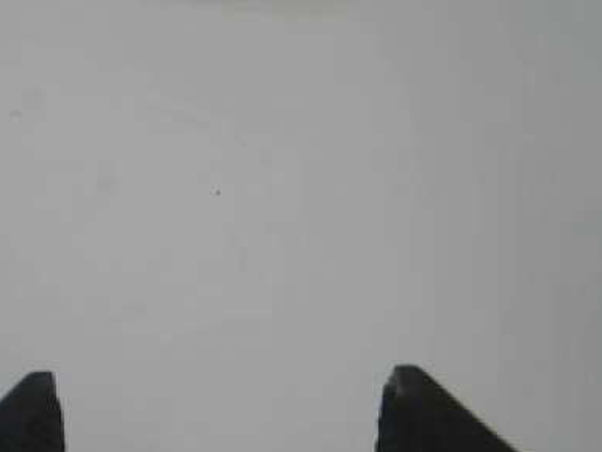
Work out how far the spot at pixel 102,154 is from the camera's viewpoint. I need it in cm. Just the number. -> 44.7
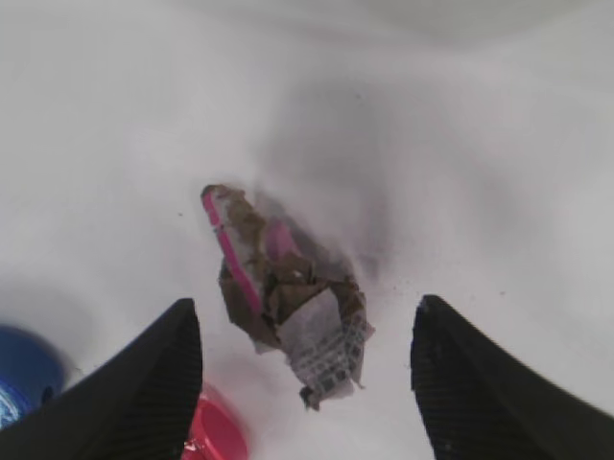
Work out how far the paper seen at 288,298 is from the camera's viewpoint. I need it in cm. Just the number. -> 11.8
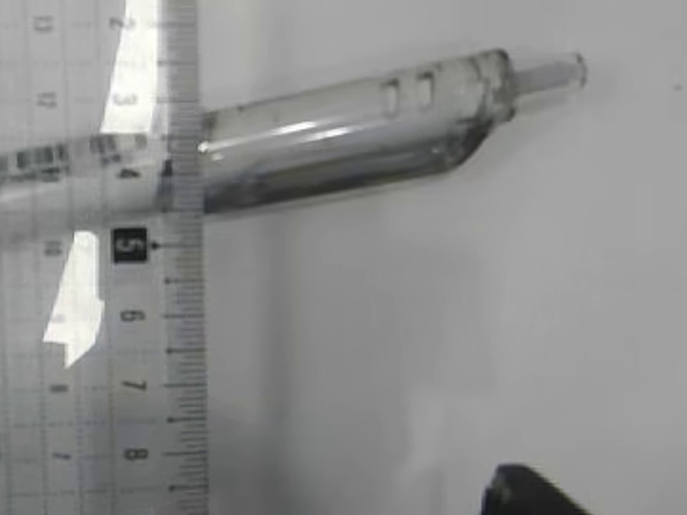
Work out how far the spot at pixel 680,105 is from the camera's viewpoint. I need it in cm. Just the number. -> 15.1
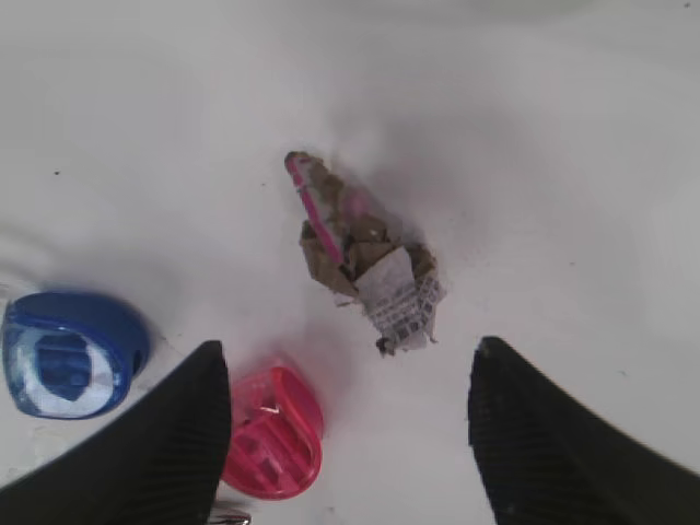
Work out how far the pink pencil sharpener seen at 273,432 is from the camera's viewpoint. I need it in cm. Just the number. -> 17.3
